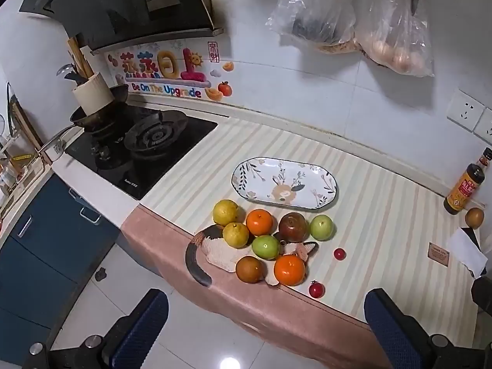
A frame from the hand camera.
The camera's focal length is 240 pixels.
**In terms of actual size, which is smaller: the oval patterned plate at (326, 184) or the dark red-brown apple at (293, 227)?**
the dark red-brown apple

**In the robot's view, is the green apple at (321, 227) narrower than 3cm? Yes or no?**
no

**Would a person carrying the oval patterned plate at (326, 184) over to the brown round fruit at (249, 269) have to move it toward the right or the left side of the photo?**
left

